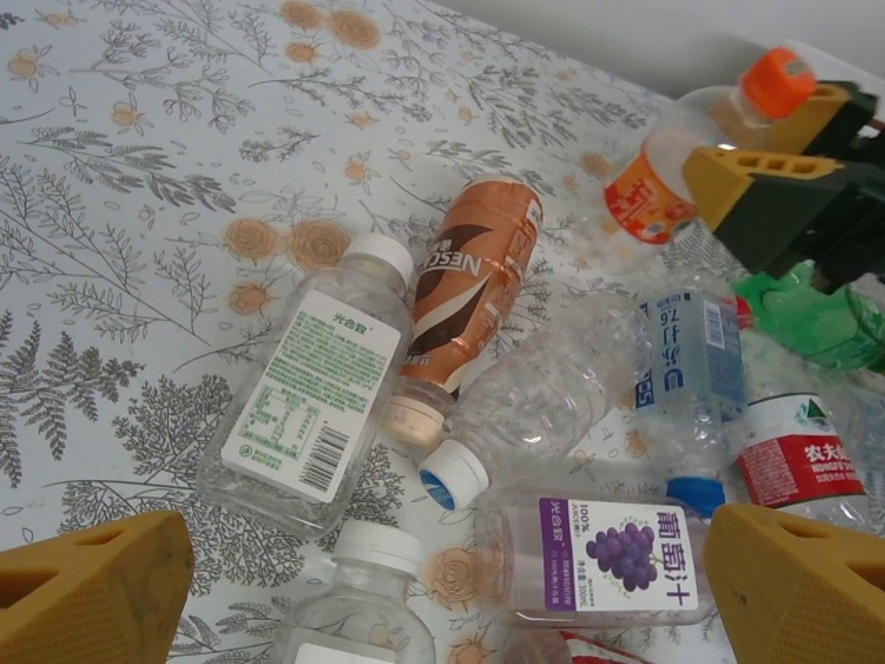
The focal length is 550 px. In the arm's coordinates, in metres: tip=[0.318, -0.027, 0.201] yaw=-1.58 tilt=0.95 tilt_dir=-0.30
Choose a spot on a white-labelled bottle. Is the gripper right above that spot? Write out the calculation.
White-labelled bottle: at (284, 457)
Going straight down, the gripper lands at: (298, 574)
Gap right in the picture ≈ -0.016 m
Gap up in the picture ≈ 0.046 m
Picture right, in the arm's axes = (cos(yaw), sin(yaw)) = (cos(-1.58), sin(-1.58)) = (-0.009, -1.000)
Picture up, in the arm's axes = (-sin(yaw), cos(yaw)) = (1.000, -0.009)
Move = gap right · picture right + gap up · picture up = -0.016 · (-0.009, -1.000) + 0.046 · (1.000, -0.009) = (0.046, 0.016) m
New position = tip + move = (0.318, -0.027) + (0.046, 0.016) = (0.364, -0.011) m
Length of the move = √(0.046² + 0.016²) = 0.049 m
Lined up (within 0.02 m)? 0.049 ≥ 0.02, so no
